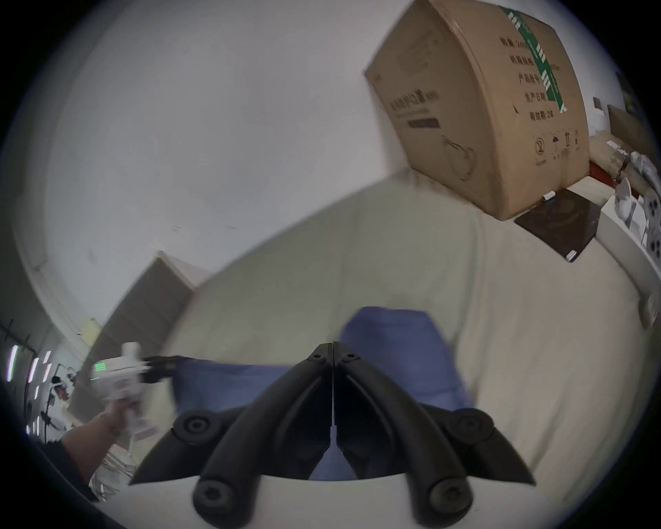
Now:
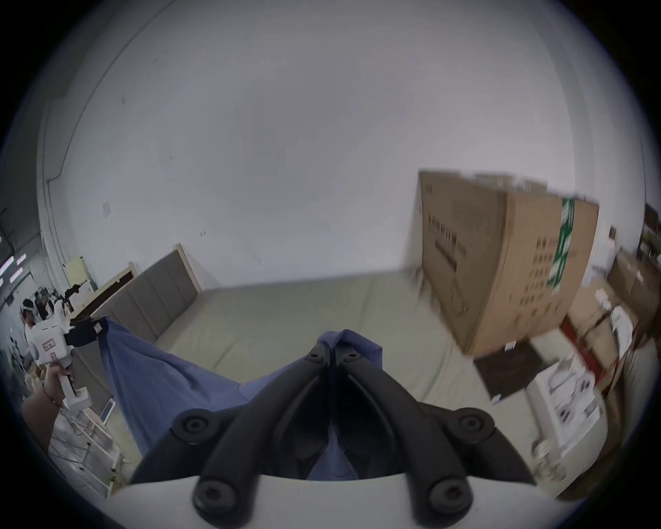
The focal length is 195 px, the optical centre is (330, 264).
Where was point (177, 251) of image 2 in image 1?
[160, 259]
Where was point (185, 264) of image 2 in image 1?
[172, 268]
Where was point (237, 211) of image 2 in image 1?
[197, 187]
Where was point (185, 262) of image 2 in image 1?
[171, 267]
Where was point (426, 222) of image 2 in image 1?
[391, 114]
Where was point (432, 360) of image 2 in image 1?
[461, 238]
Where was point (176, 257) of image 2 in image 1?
[162, 265]
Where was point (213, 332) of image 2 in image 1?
[205, 317]
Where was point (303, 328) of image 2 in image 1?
[289, 269]
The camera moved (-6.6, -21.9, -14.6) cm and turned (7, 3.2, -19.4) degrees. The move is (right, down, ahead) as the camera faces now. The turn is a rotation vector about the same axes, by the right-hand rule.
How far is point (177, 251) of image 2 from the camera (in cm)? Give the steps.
Same point in image 1: (160, 259)
Lens distortion: too large to triangulate
Estimated depth ≈ 107.7 cm
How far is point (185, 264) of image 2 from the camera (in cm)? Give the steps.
Same point in image 1: (172, 268)
Lens distortion: too large to triangulate
Estimated depth ≈ 114.9 cm
